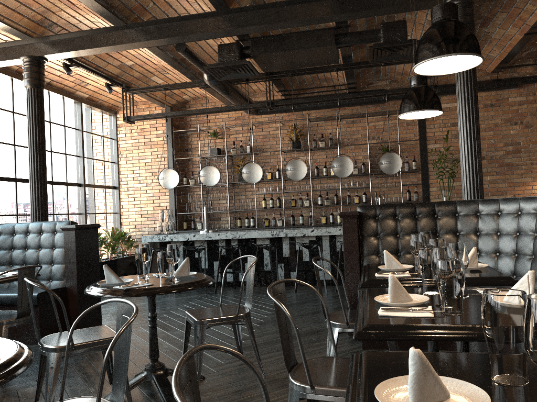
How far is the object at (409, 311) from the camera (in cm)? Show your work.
Opposite edges: (377, 311), (433, 311)
Physical span ~ 22.0 cm
Span in pixels = 433 - 377 = 56 px
Focal length ~ 470 px
Depth = focal length * physical span / span in pixels = 470 * 22.0 / 56 = 184.6 cm
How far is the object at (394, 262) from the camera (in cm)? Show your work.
Opposite edges: (383, 250), (413, 267)
Physical span ~ 22.8 cm
Span in pixels = sqrt((413 - 383)**2 + (267 - 250)**2) = 34 px
Depth = focal length * physical span / span in pixels = 470 * 22.8 / 34 = 315.2 cm
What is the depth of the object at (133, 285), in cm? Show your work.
Opposite edges: (113, 288), (151, 283)
Physical span ~ 24.3 cm
Span in pixels = sqrt((151 - 113)**2 + (288 - 283)**2) = 38 px
Depth = focal length * physical span / span in pixels = 470 * 24.3 / 38 = 300.6 cm
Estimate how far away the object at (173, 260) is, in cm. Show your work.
Opposite edges: (173, 244), (173, 283)
Physical span ~ 25.8 cm
Span in pixels = 283 - 244 = 39 px
Depth = focal length * physical span / span in pixels = 470 * 25.8 / 39 = 310.9 cm
